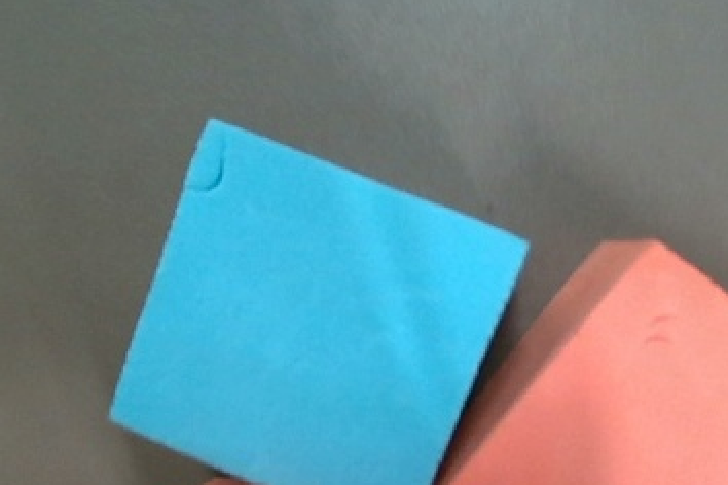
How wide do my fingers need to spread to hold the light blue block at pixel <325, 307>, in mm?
~60mm

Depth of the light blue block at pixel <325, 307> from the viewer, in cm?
~14.2cm

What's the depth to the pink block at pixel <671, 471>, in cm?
~13.6cm

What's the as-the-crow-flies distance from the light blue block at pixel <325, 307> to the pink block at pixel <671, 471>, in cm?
~6.6cm

